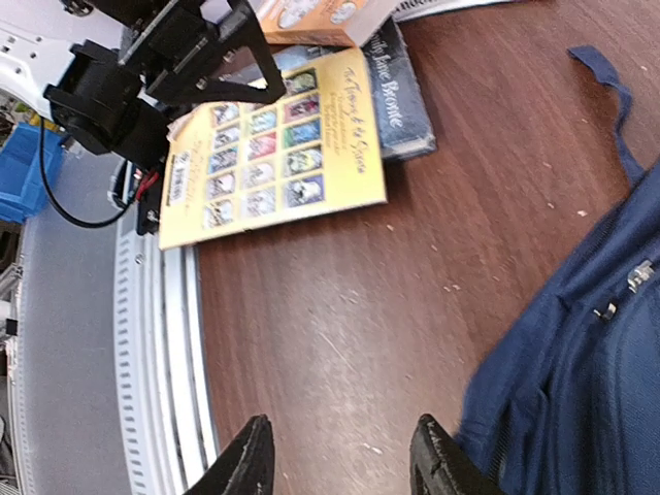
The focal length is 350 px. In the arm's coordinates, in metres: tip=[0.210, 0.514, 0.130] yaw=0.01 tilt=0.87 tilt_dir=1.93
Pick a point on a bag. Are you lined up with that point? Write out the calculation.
Bag: at (562, 406)
Spot straight below the gripper: (412, 403)
Error right in the image: about 0.077 m
Error up in the image: about -0.005 m
Image right, in the arm's axes = (cos(yaw), sin(yaw)) = (cos(0.01), sin(0.01)) = (1.000, 0.010)
Image up, in the arm's axes = (-sin(yaw), cos(yaw)) = (-0.010, 1.000)
Move = error right * image right + error up * image up = 0.077 * (1.000, 0.010) + (-0.005) * (-0.010, 1.000) = (0.077, -0.004) m
Target = tip + move = (0.210, 0.514) + (0.077, -0.004) = (0.287, 0.510) m
Distance to move = sqrt(0.077^2 + (-0.004)^2) = 0.077 m
Lined up (within 0.02 m)? 0.077 >= 0.02, so no
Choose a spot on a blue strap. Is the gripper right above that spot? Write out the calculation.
Blue strap: at (605, 74)
Spot straight below the gripper: (412, 403)
Error right in the image: about 0.181 m
Error up in the image: about 0.202 m
Image right, in the arm's axes = (cos(yaw), sin(yaw)) = (cos(0.01), sin(0.01)) = (1.000, 0.010)
Image up, in the arm's axes = (-sin(yaw), cos(yaw)) = (-0.010, 1.000)
Move = error right * image right + error up * image up = 0.181 * (1.000, 0.010) + 0.202 * (-0.010, 1.000) = (0.179, 0.204) m
Target = tip + move = (0.210, 0.514) + (0.179, 0.204) = (0.389, 0.718) m
Distance to move = sqrt(0.179^2 + 0.204^2) = 0.271 m
Lined up (within 0.02 m)? 0.271 >= 0.02, so no
